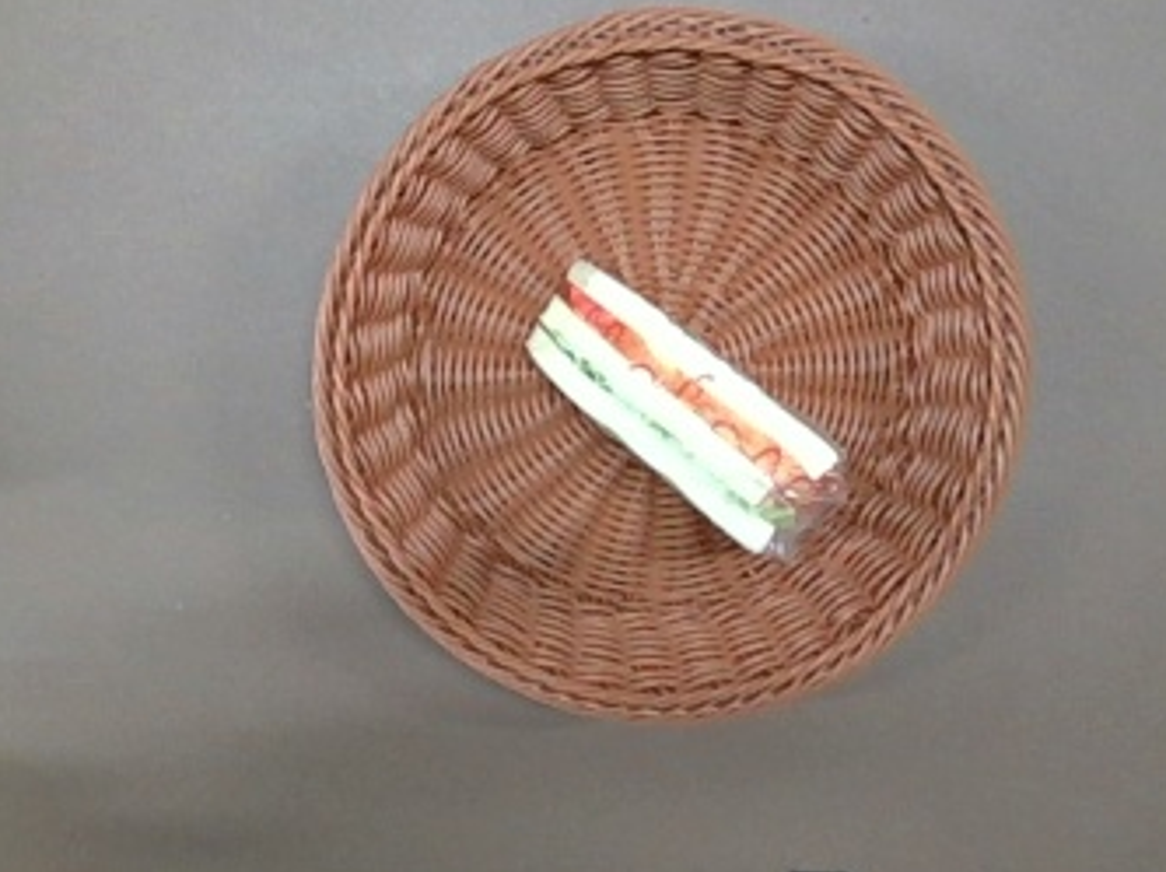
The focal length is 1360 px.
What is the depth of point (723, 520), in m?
0.514
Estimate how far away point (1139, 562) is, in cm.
61.7
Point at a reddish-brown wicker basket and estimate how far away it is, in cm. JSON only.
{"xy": [723, 159], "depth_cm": 58.6}
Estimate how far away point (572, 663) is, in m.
0.588
